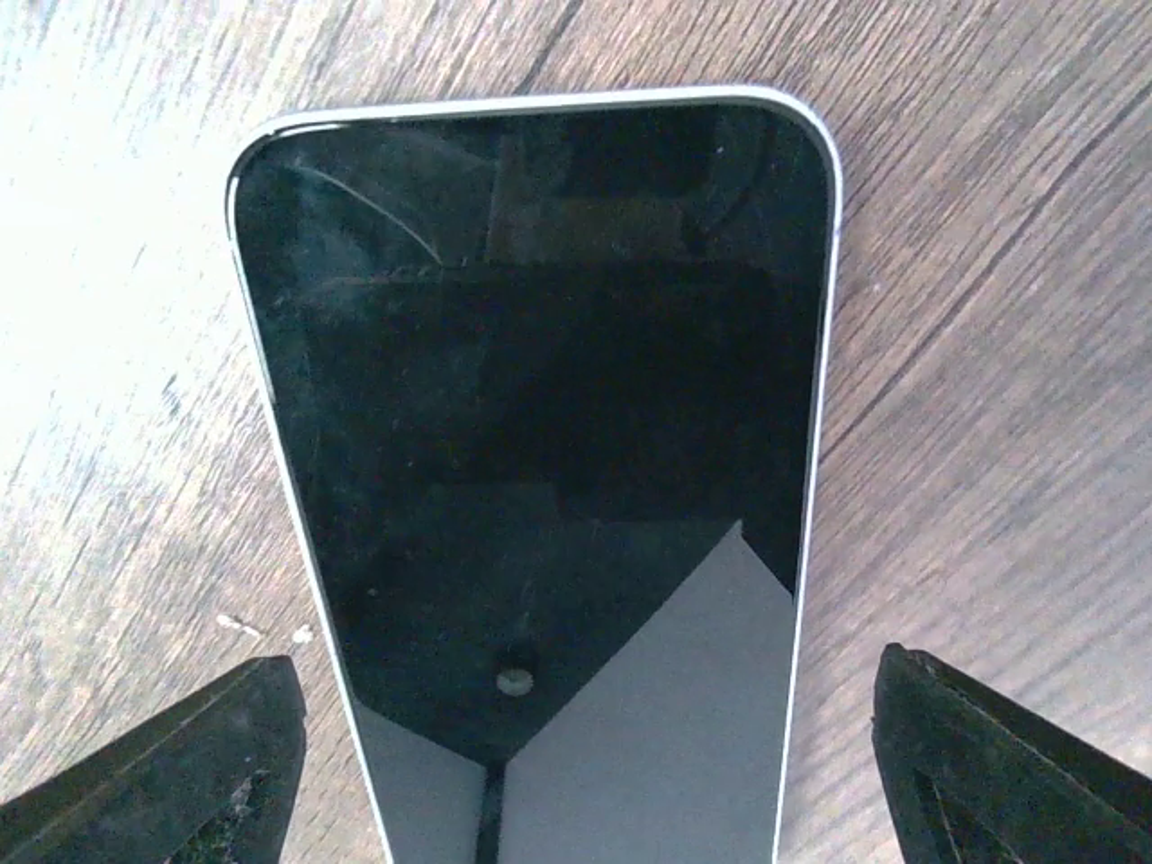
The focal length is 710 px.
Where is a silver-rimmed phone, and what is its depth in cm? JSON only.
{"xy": [540, 414], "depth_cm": 9.0}
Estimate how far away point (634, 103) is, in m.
0.07
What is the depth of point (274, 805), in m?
0.09
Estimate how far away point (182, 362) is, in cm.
9.6
